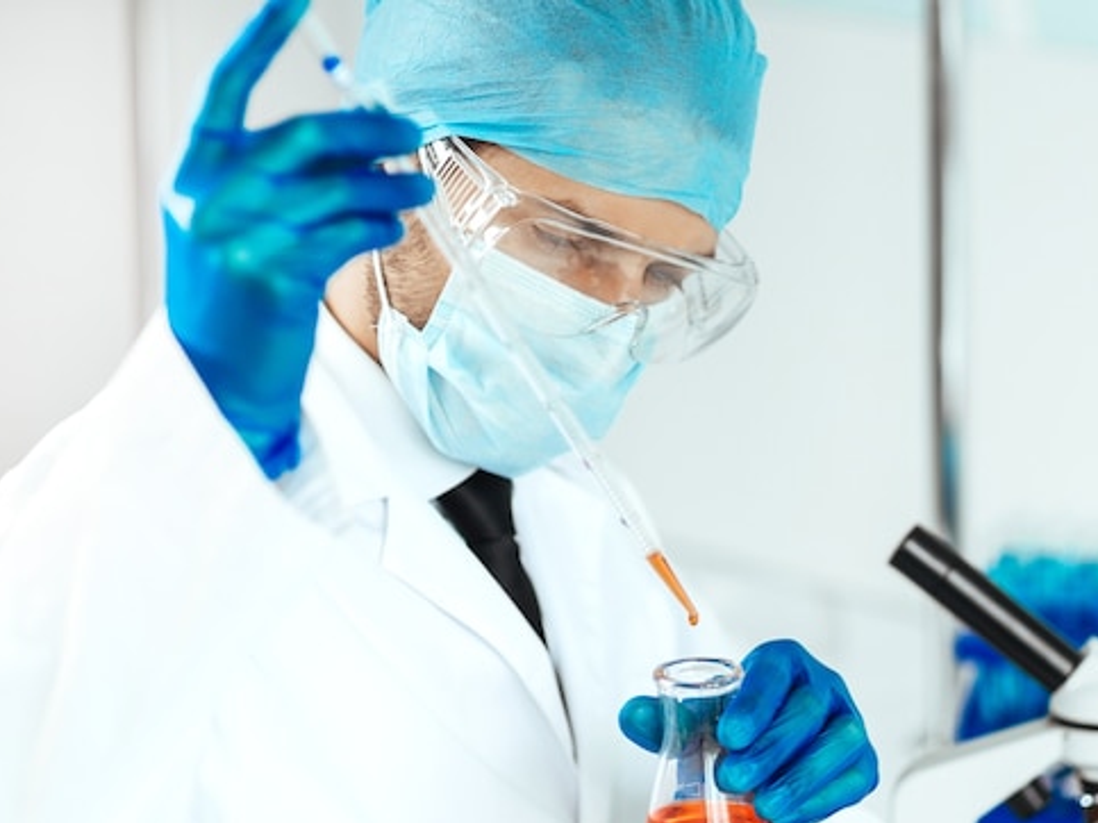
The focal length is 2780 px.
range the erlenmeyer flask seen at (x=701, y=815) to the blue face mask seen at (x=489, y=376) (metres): 0.23
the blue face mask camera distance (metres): 1.33
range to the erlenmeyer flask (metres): 1.27
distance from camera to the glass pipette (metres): 1.31
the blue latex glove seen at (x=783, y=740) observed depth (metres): 1.29
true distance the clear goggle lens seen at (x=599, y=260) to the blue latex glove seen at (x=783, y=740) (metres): 0.25
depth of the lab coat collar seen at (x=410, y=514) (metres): 1.36
